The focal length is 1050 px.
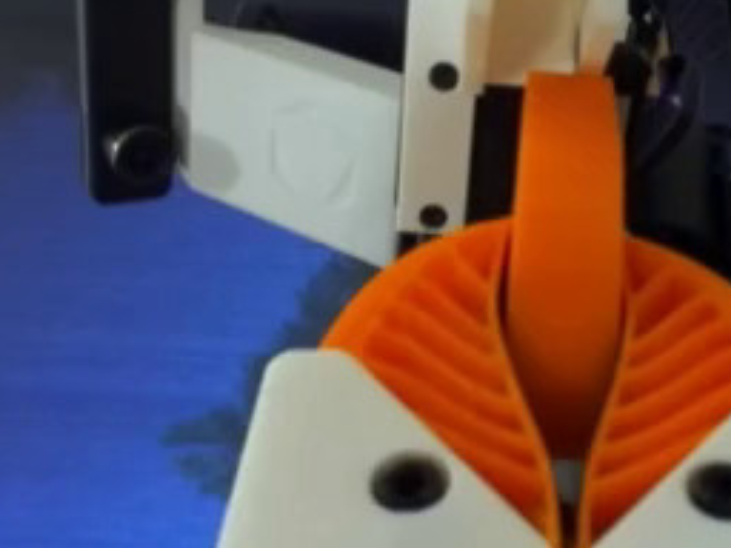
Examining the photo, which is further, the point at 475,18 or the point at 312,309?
the point at 312,309

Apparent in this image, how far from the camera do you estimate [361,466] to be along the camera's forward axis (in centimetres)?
11.8

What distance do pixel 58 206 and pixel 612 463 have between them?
3166 mm

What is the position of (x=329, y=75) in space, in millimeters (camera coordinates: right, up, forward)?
(-11, 61, 323)

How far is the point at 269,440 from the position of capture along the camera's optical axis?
0.123 metres

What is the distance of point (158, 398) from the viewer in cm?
288.5

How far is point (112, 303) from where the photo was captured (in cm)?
300.8

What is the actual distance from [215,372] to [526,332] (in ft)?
9.209

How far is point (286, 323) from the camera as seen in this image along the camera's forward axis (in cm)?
296.4

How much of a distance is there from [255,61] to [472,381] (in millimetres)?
227

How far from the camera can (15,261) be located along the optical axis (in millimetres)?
3078

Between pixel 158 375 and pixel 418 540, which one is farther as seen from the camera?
pixel 158 375

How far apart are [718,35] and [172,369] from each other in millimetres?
2184

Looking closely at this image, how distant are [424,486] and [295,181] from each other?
230mm

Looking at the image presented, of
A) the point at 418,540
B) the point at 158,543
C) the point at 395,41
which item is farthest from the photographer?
the point at 158,543

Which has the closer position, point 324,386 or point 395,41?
point 324,386

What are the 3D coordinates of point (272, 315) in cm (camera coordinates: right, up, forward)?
(-24.6, -11.1, 297.7)

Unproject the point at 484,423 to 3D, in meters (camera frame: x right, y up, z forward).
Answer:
(0.014, -0.018, 0.126)

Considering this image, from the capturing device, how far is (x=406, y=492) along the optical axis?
0.395 ft

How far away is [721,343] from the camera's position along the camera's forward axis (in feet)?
0.440

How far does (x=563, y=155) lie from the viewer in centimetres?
15.6

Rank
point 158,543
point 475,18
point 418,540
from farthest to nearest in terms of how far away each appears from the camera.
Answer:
1. point 158,543
2. point 475,18
3. point 418,540

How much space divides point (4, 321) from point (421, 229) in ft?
9.439
